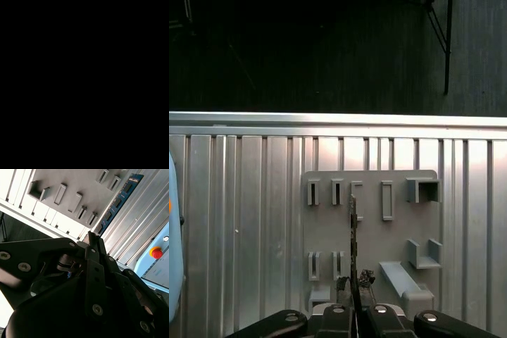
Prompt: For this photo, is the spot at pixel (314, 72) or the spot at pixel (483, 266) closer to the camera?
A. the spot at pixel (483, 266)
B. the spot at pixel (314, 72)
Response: A

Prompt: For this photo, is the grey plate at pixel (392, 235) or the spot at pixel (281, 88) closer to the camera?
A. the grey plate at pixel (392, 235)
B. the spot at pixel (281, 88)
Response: A

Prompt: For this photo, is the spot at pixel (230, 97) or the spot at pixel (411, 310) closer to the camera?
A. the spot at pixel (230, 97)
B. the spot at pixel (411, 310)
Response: B

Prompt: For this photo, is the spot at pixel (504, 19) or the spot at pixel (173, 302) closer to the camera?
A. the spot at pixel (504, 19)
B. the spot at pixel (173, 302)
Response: B

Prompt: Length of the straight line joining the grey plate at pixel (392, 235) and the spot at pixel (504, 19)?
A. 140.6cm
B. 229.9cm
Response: A

